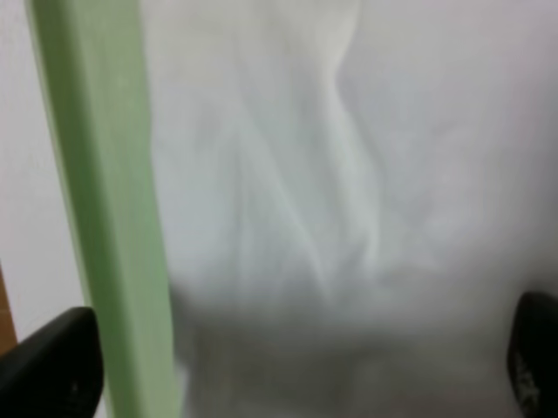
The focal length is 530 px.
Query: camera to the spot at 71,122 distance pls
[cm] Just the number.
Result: 16.4
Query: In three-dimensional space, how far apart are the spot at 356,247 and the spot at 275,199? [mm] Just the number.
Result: 23
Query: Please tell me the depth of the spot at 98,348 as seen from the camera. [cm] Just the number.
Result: 12.6
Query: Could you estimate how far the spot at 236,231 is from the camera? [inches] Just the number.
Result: 5.3
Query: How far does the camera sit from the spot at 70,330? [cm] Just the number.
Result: 10.9
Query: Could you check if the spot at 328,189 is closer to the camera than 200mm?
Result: yes
